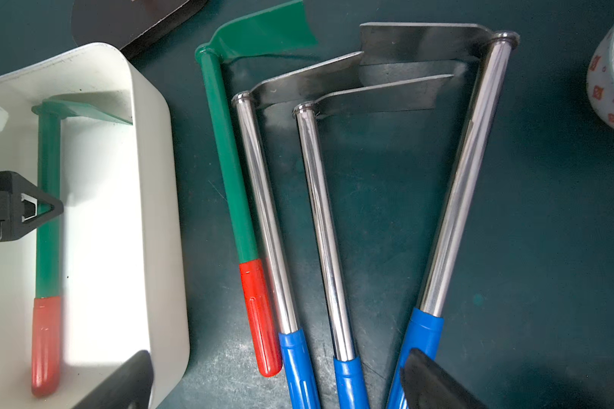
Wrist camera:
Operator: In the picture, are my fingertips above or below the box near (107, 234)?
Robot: In the picture, the fingertips are below the box near (107, 234).
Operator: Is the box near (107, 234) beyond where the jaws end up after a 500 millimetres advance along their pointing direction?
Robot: no
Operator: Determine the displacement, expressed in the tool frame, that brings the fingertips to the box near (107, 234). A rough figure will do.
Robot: In the end effector's own frame, reaching the box near (107, 234) takes a move of 0.22 metres to the left, 0.08 metres down and 0.23 metres forward.
